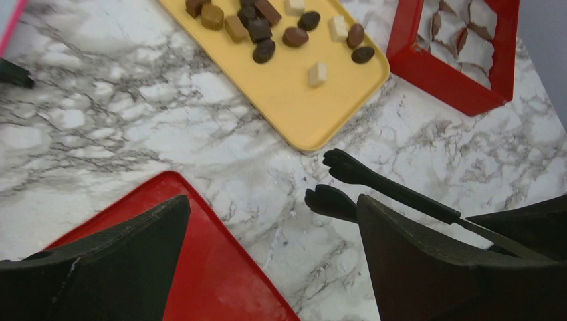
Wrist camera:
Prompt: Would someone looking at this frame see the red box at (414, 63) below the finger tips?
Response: no

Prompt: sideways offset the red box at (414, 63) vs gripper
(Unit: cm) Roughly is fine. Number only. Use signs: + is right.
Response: 20

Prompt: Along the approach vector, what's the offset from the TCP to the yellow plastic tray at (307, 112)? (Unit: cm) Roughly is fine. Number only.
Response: 22

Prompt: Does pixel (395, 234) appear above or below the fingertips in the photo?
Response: below

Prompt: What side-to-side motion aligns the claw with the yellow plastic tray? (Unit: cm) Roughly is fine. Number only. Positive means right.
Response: 4

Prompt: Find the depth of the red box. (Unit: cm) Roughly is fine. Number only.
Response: 43

